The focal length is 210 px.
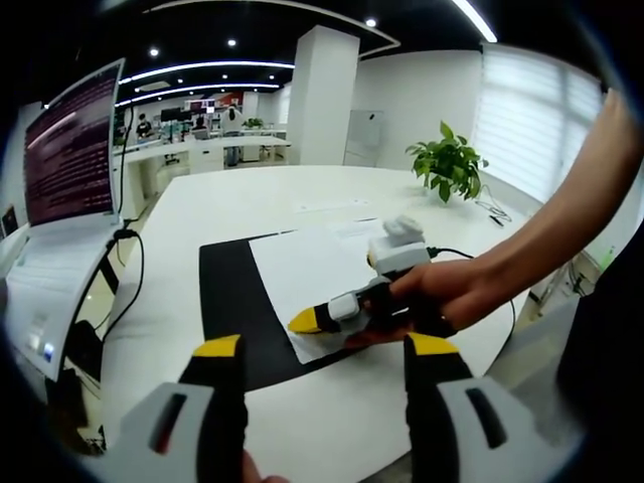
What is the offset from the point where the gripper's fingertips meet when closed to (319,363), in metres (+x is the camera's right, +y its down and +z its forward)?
(-0.010, 0.093, 0.116)

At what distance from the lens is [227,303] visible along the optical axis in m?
0.292

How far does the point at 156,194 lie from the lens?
98.00 inches

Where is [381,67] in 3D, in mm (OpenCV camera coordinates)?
(984, -2981, 2635)

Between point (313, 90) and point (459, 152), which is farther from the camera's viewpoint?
point (313, 90)

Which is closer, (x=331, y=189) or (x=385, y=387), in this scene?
(x=385, y=387)

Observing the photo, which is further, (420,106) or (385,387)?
(420,106)

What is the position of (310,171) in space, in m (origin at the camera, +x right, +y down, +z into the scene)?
(-0.073, -0.361, 1.053)

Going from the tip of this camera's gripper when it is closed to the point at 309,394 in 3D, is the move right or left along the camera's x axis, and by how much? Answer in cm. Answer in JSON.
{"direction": "left", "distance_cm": 2.1}

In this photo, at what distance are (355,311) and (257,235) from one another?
330mm

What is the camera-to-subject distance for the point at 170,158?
4.283m

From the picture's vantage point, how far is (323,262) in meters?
0.403

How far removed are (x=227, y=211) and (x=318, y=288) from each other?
0.376 meters

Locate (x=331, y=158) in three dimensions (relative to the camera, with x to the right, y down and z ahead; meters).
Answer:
(0.106, -1.269, 3.076)

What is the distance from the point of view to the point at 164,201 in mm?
587

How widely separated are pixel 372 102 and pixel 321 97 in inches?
45.74

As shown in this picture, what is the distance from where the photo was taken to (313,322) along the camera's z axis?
0.755 feet

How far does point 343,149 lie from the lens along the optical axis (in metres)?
3.086

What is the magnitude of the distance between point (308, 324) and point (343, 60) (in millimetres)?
3292

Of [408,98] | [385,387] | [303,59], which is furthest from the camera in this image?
[408,98]

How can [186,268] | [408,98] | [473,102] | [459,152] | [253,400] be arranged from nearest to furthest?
[253,400] → [186,268] → [459,152] → [473,102] → [408,98]

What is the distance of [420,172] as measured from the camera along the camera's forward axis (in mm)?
953

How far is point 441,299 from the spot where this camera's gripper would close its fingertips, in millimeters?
127

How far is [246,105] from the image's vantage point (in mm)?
6259

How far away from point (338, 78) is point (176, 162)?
14.938ft

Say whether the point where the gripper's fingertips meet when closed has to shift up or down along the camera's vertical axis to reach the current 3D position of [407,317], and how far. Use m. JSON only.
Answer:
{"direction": "down", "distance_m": 0.026}

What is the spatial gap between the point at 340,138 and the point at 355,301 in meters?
3.188
